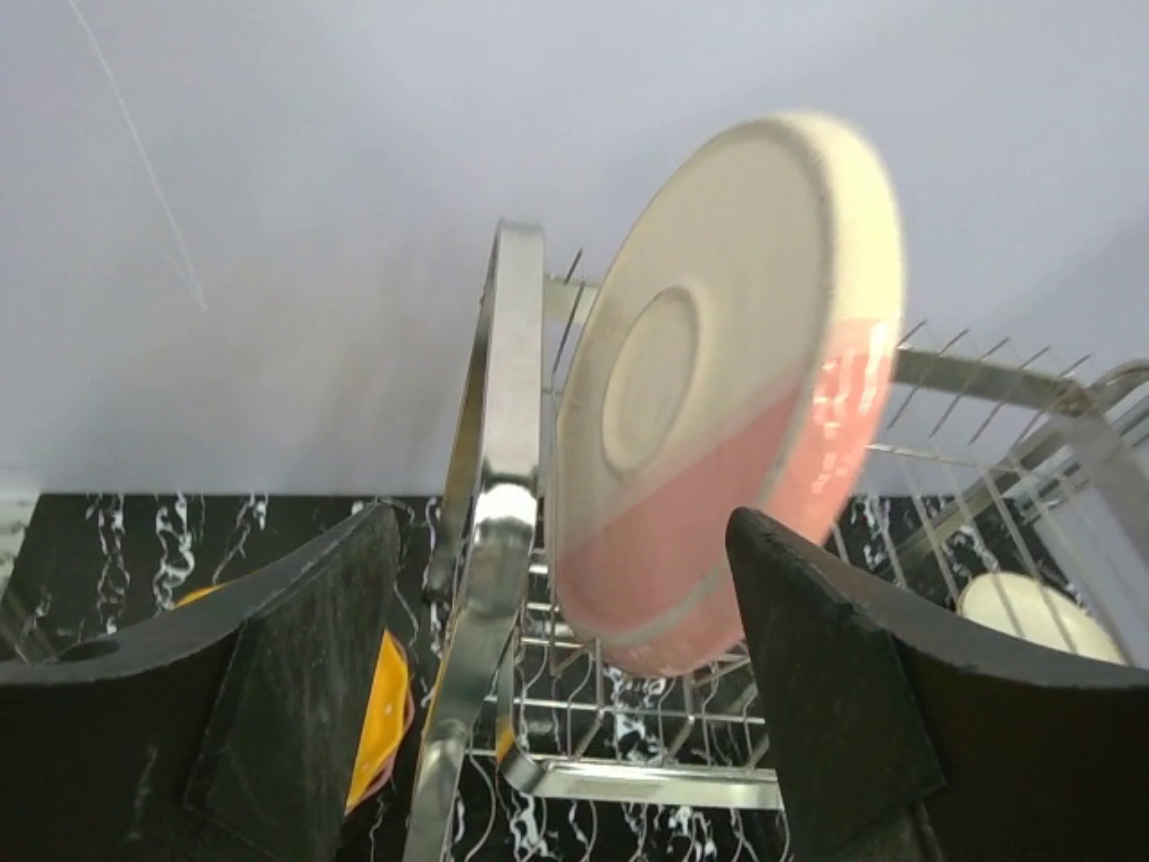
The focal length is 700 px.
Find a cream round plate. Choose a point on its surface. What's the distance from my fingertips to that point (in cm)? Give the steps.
Where the fingertips would meet: at (568, 528), depth ≈ 14.9 cm
Cream round plate: at (727, 385), depth ≈ 20.7 cm
Forward = object depth − fingertip depth = 20.7 − 14.9 = 5.8 cm
Right of the fingertips ≈ 4.6 cm
Down from the fingertips ≈ -3.5 cm
Total distance = √(forward² + right² + down²) = √(5.8² + 4.6² + (-3.5)²) = 8.2 cm
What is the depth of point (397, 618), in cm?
61.3
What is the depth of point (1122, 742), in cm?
4.9
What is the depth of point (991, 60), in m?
0.43
